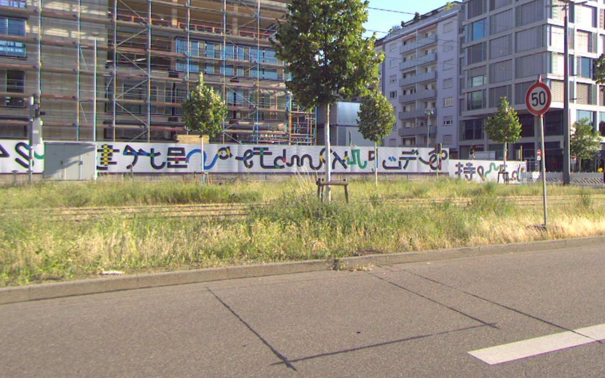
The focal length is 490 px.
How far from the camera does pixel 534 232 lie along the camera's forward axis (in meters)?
8.54

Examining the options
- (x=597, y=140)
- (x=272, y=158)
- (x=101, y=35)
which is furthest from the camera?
(x=597, y=140)

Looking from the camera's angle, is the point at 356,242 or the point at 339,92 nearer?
the point at 356,242

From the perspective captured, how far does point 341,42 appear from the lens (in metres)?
9.52

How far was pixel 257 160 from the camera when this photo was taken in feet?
124

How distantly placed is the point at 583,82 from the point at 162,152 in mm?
50552

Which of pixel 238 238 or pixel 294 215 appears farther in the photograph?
pixel 294 215

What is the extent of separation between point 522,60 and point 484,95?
23.2ft

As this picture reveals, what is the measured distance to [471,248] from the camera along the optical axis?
24.9ft

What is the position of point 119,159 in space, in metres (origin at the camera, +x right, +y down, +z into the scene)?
(-12.63, -2.04, 35.10)

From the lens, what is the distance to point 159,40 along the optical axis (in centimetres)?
4550

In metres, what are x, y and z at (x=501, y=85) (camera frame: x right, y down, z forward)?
(25.51, -12.66, 61.04)

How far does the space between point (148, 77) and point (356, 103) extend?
2234cm

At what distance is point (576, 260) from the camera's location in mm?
6982

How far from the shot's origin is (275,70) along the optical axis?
4678 cm

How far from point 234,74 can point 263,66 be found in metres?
3.53

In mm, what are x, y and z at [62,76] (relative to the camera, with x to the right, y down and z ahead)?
(-18905, -8535, 39895)

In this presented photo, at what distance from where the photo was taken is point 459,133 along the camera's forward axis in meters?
74.2

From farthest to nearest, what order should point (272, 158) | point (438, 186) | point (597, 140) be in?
point (597, 140)
point (272, 158)
point (438, 186)

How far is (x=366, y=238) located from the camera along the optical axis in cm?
774

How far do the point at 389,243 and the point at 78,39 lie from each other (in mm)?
38191

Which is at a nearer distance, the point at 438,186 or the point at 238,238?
the point at 238,238

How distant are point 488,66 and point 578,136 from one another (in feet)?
53.2
